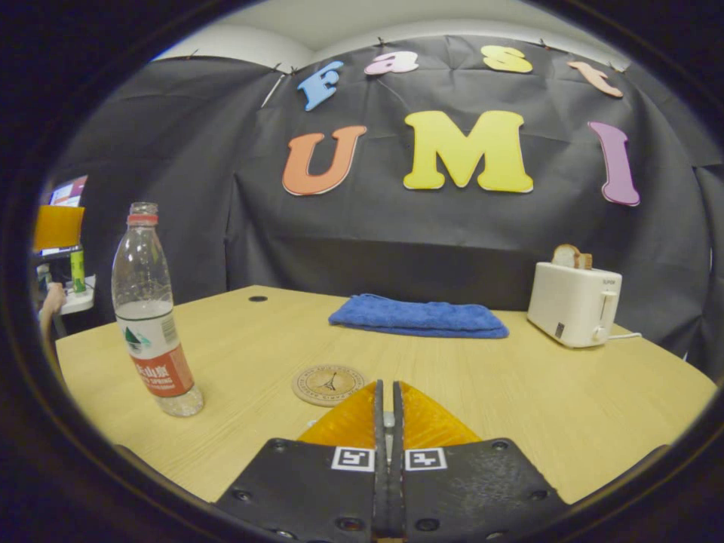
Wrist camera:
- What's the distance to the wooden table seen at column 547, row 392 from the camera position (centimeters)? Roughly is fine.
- Roughly 20 cm.
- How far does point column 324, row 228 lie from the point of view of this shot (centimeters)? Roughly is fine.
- Roughly 72 cm.
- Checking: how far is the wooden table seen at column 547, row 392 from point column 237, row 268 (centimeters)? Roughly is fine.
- Roughly 100 cm.
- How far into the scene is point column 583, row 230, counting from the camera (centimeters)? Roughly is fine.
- Roughly 42 cm.
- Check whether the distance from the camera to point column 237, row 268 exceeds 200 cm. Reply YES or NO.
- NO.
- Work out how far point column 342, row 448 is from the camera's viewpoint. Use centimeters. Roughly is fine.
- Roughly 7 cm.
